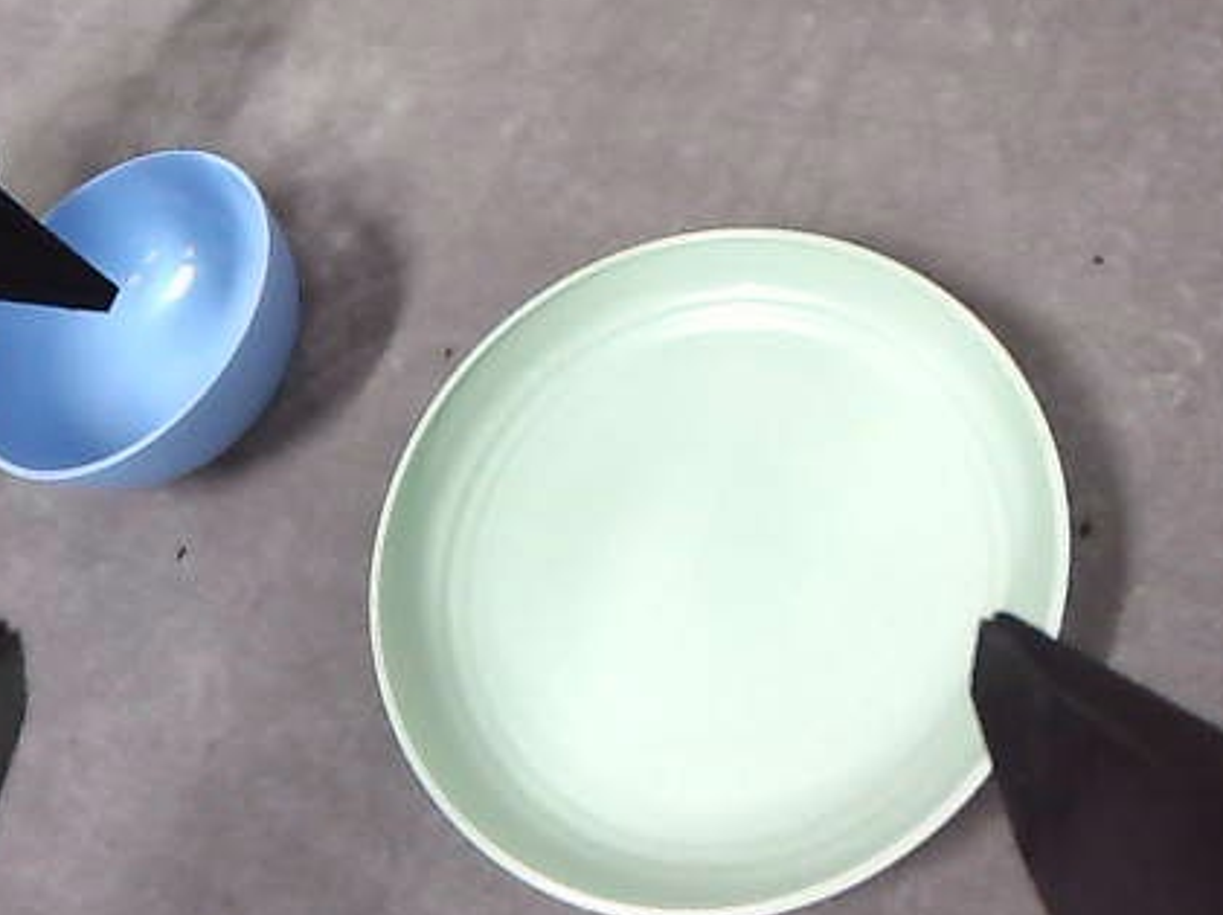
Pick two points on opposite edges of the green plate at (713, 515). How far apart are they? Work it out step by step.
True span: about 19.6 cm
Edge pixels: (556, 896), (871, 254)
Span in pixels = sqrt((871 - 556)^2 + (896 - 254)^2) = 715 px
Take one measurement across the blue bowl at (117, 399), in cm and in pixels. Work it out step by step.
True span: about 12.8 cm
Edge pixels: (33, 478), (251, 184)
Span in pixels = sqrt((251 - 33)^2 + (478 - 184)^2) = 366 px
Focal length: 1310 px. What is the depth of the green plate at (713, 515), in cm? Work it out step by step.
Depth = focal length * true span / span in pixels = 1310 * 19.6 / 715 = 35.9 cm
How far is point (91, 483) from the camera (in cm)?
44.5
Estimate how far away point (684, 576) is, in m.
0.378
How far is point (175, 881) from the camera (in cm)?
40.9
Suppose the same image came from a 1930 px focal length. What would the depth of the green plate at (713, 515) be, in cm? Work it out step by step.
Depth = focal length * true span / span in pixels = 1930 * 19.6 / 715 = 52.9 cm
